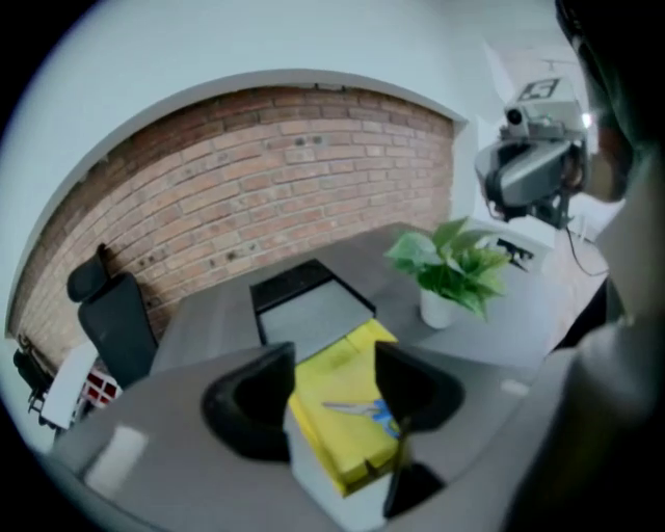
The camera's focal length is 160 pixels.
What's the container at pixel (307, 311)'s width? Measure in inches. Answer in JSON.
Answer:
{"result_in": 8.3}
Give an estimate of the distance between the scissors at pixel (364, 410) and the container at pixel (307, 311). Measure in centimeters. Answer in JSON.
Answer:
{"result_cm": 19.9}
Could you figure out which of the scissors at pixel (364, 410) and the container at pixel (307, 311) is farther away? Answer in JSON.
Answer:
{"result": "container"}
